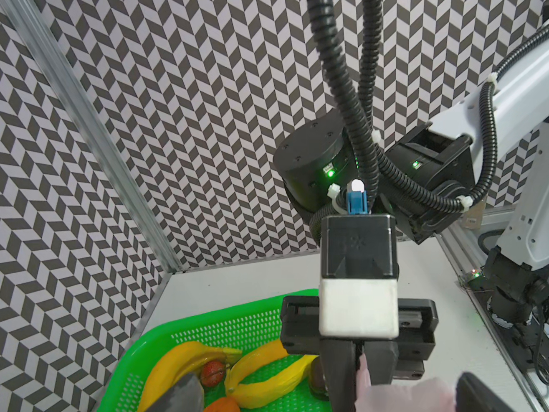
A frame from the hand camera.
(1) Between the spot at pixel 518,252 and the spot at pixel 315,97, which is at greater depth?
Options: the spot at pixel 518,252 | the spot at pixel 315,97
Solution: the spot at pixel 315,97
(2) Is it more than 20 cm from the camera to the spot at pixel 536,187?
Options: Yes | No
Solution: Yes
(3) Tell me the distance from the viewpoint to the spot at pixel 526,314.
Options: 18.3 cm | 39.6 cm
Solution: 39.6 cm
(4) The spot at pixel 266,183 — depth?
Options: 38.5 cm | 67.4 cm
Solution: 67.4 cm
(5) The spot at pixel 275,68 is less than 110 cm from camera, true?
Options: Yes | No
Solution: Yes
